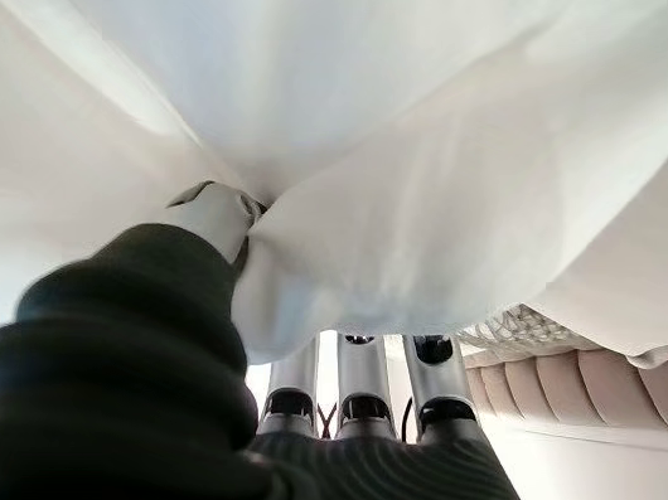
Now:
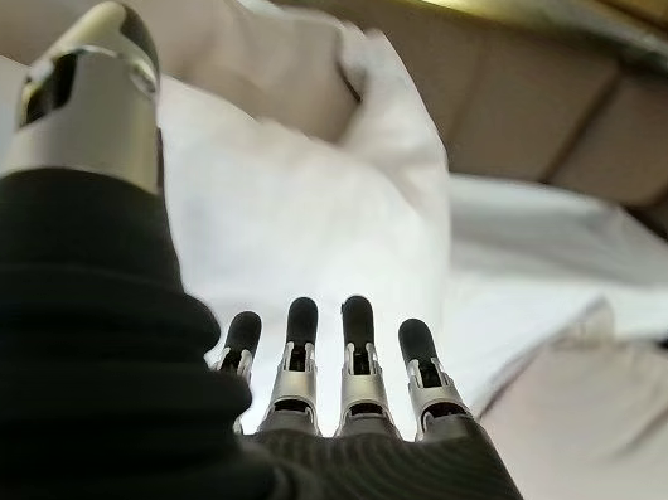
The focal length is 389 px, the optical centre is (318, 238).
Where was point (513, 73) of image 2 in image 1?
out of view
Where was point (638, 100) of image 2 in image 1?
out of view
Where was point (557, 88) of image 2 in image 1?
out of view
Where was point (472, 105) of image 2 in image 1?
out of view
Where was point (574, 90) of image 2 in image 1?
out of view
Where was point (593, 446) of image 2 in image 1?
out of view
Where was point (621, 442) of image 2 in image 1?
out of view
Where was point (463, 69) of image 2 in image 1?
out of view
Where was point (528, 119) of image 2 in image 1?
out of view
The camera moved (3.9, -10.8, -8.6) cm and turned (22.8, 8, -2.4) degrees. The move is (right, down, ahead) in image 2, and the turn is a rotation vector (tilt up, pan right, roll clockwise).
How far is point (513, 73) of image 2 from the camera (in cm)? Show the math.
Match in image 1: out of view, so can't triangulate
Depth by eye ≈ 45.3 cm
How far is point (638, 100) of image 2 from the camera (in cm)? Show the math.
Match in image 1: out of view, so can't triangulate
Depth by eye ≈ 50.0 cm
